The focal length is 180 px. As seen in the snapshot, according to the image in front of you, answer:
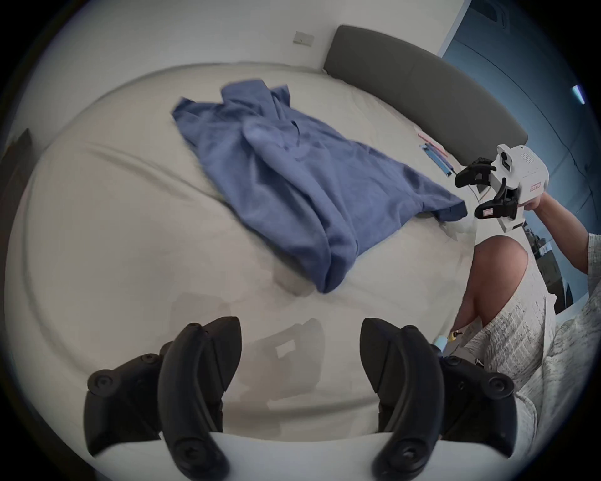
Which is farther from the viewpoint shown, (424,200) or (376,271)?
(424,200)

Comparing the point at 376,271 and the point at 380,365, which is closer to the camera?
the point at 380,365

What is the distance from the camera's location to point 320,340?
13.3cm

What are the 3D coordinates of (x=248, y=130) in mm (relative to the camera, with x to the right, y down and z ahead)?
(-66, -141, 192)

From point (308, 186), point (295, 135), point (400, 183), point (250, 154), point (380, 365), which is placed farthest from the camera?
point (400, 183)

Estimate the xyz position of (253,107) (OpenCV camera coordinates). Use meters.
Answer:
(-0.083, -0.234, 0.249)

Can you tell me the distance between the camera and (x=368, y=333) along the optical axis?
0.300 feet

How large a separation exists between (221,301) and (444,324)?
0.867 feet

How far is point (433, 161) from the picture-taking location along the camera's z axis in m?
0.475

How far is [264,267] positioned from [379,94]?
130.9 centimetres

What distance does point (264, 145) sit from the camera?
0.584 feet

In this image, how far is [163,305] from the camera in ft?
0.364

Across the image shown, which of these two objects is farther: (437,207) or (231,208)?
(437,207)

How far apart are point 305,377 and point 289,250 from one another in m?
0.108

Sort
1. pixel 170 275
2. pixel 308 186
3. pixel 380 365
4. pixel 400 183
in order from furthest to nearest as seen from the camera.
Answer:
1. pixel 400 183
2. pixel 308 186
3. pixel 170 275
4. pixel 380 365

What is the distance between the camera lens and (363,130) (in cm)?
37.9

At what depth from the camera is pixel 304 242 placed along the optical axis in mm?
149

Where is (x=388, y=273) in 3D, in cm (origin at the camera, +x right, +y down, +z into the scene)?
(9.9, 3.7, 18.4)

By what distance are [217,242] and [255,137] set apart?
13.3cm

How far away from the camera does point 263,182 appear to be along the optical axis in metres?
0.179

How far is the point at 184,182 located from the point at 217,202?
0.187 feet

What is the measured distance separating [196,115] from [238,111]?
9.9cm

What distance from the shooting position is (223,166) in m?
0.185
